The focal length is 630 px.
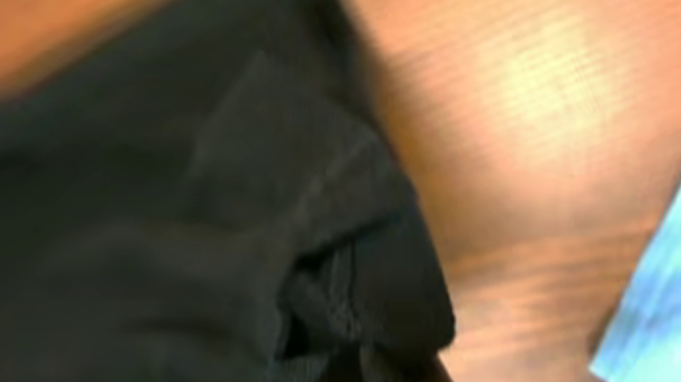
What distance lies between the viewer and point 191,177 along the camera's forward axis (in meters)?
0.389

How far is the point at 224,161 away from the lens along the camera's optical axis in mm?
380

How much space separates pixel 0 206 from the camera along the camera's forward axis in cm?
44.2

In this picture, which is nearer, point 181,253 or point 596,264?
point 596,264

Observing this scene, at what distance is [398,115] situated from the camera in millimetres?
348

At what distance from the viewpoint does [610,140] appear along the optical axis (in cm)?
31.1

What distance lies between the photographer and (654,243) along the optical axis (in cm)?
30.4

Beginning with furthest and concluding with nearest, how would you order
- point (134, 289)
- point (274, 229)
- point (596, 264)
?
point (134, 289)
point (274, 229)
point (596, 264)

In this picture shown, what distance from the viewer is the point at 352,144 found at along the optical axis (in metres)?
0.350

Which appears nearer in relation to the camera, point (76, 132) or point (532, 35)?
point (532, 35)

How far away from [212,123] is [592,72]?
219 mm

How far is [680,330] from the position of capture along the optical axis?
0.970 ft

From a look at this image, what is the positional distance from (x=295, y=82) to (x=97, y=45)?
0.476 ft

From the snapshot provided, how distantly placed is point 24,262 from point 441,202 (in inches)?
11.05

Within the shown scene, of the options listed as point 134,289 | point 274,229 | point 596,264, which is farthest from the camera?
point 134,289

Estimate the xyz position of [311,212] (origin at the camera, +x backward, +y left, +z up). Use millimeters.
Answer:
(-356, 15, -11)

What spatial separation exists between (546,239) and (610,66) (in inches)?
3.74

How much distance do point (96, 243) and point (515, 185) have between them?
26.2 centimetres

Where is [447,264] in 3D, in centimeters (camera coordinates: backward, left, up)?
(-33.9, -5.8, -3.9)

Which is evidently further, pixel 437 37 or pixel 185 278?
pixel 185 278

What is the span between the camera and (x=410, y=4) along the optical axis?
346 mm

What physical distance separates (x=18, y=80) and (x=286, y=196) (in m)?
0.217

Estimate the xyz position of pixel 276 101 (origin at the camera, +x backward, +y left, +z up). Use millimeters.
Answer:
(-368, 37, 52)
